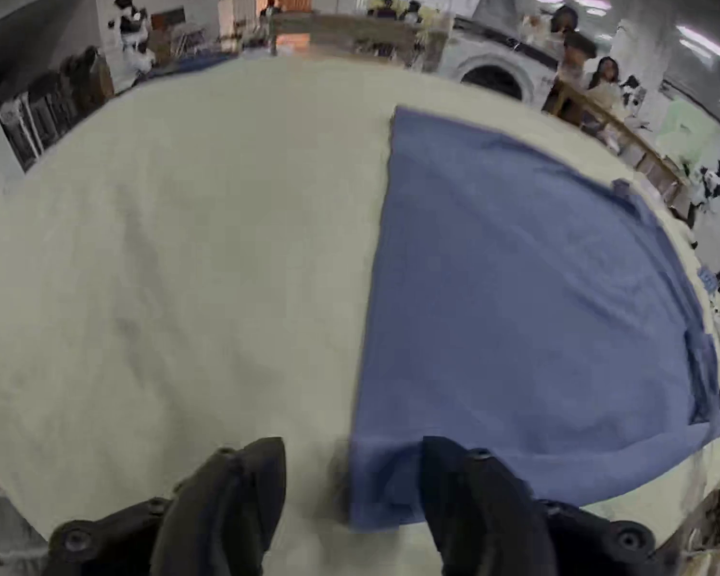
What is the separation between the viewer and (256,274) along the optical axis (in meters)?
0.17

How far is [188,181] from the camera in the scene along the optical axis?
210mm

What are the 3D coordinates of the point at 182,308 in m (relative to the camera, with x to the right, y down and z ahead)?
(-0.112, 0.011, 0.148)

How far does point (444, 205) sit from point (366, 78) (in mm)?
444

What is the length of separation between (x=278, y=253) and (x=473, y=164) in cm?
25.1

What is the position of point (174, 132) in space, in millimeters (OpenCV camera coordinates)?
(-239, -215, 273)

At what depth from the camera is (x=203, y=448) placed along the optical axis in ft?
0.39

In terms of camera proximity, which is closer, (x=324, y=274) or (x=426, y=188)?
(x=324, y=274)

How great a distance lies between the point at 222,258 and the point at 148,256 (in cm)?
6.4

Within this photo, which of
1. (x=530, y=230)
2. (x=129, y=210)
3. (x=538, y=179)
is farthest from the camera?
(x=538, y=179)

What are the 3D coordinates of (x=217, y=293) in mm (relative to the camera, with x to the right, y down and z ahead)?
(-88, 2, 156)

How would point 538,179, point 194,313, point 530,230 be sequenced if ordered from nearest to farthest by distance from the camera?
point 194,313 < point 530,230 < point 538,179

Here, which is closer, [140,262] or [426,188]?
[140,262]

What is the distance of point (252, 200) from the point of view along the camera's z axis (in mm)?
200

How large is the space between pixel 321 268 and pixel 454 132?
0.953 feet

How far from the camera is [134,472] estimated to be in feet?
0.34

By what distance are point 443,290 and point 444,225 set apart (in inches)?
2.51

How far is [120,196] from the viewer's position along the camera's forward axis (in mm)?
194

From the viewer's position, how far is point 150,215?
0.18 m

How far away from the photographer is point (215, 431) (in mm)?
125

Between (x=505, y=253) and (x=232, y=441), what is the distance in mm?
236

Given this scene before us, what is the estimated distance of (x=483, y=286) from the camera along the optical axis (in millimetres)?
184

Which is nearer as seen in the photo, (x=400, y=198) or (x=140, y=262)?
(x=140, y=262)
